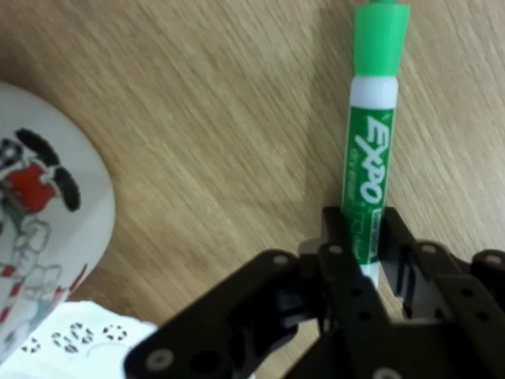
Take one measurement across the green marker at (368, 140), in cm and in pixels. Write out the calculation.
True size ≈ 1.5 cm
Edges: (347, 138), (390, 143)
Size in pixels = √((390 - 347)² + (143 - 138)²) = 43 px
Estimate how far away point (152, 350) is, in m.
0.084
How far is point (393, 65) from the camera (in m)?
0.127
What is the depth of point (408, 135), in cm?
14.9
